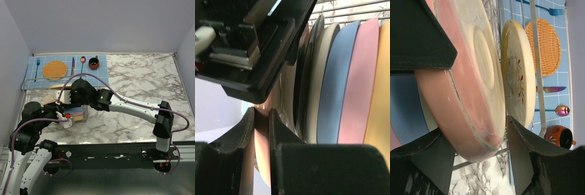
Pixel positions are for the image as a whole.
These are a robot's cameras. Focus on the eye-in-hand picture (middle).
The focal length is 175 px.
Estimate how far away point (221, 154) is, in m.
0.04
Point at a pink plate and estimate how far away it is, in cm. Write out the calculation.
Pixel: (359, 79)
Edges: (347, 79), (373, 83)
Apparent size = sqrt((373 - 347)^2 + (83 - 79)^2) = 26 px
Actual size ≈ 2.2 cm
Distance = focal length * actual size / apparent size = 175 * 2.2 / 26 = 14.8 cm
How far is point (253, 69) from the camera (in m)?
0.08
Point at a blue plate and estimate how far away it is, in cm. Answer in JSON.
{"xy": [337, 83], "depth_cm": 17.0}
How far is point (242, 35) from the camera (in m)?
0.07
